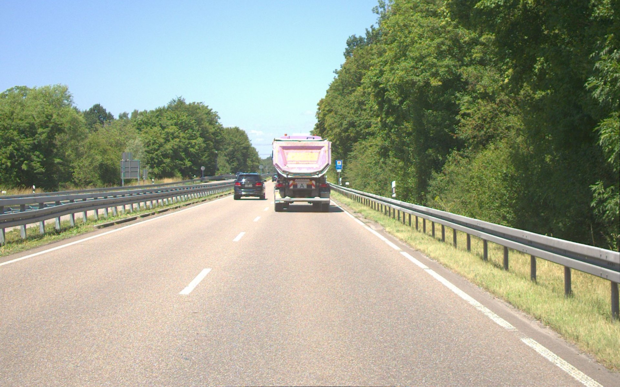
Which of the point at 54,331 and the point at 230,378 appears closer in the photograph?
the point at 230,378

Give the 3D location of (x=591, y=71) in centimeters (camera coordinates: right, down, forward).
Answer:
(569, -235, 2218)

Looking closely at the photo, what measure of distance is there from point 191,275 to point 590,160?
10.2m

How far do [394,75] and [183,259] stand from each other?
109 ft

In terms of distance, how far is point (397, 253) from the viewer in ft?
72.7

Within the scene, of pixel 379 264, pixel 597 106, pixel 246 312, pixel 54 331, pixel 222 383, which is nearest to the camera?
pixel 222 383

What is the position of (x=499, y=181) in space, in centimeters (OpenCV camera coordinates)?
(595, -25, 3438)

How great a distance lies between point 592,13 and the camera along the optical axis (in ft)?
72.6

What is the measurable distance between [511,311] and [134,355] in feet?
16.7

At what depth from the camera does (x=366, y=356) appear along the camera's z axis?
9.60m

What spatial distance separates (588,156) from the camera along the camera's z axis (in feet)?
78.4

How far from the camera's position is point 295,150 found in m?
46.9

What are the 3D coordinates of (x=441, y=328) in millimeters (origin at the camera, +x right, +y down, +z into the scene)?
(1394, 1440, 11534)

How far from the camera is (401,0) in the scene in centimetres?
5223

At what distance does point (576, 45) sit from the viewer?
24295 mm

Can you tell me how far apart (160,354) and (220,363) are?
0.65 metres

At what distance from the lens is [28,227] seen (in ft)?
101

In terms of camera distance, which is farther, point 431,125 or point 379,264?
point 431,125

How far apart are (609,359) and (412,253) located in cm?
1292

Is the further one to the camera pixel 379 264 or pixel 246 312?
pixel 379 264

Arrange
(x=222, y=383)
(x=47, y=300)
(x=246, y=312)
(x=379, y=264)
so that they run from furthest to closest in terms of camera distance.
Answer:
1. (x=379, y=264)
2. (x=47, y=300)
3. (x=246, y=312)
4. (x=222, y=383)

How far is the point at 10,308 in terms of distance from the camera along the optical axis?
42.3 feet

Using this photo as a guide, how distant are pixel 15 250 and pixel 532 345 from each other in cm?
1487
